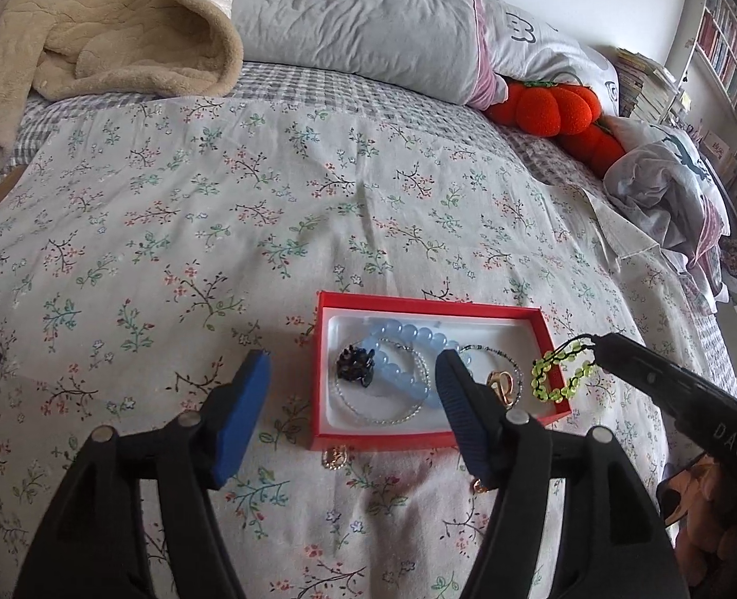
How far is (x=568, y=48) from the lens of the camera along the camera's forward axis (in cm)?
57.3

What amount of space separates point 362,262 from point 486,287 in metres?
0.132

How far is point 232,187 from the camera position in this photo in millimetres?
328

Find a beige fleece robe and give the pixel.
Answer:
[96, 29]

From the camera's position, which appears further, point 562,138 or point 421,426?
point 562,138

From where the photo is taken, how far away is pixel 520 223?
0.423m

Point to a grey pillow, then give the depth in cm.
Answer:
(354, 19), 45.1 cm

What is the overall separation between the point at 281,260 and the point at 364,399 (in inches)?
5.49

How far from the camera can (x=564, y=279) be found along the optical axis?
14.18 inches

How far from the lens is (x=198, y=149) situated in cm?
33.6

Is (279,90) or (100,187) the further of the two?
(279,90)

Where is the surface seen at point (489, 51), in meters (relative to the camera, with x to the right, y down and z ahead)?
(0.311, -0.599, 0.559)

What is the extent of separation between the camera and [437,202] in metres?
0.401

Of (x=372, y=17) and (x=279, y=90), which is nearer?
(x=279, y=90)

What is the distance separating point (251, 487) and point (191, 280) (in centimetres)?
16.8

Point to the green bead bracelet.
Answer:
(560, 372)

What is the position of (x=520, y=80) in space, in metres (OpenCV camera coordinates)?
(0.425, -0.576, 0.631)

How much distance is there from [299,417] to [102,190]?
13.49 inches

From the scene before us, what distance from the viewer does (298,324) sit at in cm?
24.3

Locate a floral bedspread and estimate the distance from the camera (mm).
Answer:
[312, 199], 350 mm

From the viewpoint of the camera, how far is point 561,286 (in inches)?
13.79
